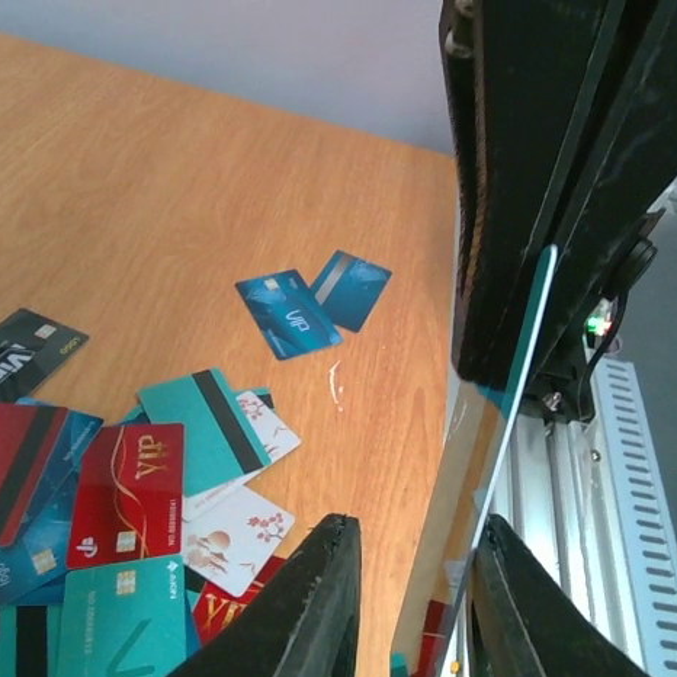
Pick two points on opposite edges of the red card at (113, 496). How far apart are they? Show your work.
Real size ≈ 5.3 cm
Edges: (77, 495), (181, 498)
Size in pixels = √((181 − 77)² + (498 − 495)²) = 104 px
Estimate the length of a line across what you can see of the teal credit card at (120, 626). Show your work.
Real size ≈ 5.5 cm
Edges: (61, 630), (184, 623)
Size in pixels = √((184 − 61)² + (630 − 623)²) = 123 px
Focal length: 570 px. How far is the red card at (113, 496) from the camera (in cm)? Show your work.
Distance from the camera = focal length × real size ÷ size in pixels = 570 × 5.3 ÷ 104 = 29.0 cm
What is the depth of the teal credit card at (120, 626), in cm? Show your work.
Distance from the camera = focal length × real size ÷ size in pixels = 570 × 5.5 ÷ 123 = 25.5 cm
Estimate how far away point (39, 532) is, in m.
0.287
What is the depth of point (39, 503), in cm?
29.7
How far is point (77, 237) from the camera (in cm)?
43.8
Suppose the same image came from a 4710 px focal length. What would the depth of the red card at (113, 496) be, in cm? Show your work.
Distance from the camera = focal length × real size ÷ size in pixels = 4710 × 5.3 ÷ 104 = 240.0 cm
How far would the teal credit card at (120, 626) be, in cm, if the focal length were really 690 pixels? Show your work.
Distance from the camera = focal length × real size ÷ size in pixels = 690 × 5.5 ÷ 123 = 30.9 cm
